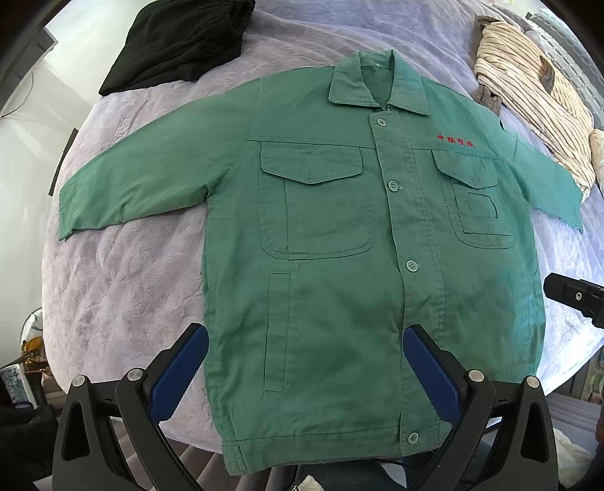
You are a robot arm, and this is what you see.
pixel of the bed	(120, 287)
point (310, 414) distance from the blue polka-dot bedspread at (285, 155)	no blue polka-dot bedspread in view
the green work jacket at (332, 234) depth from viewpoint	0.257m
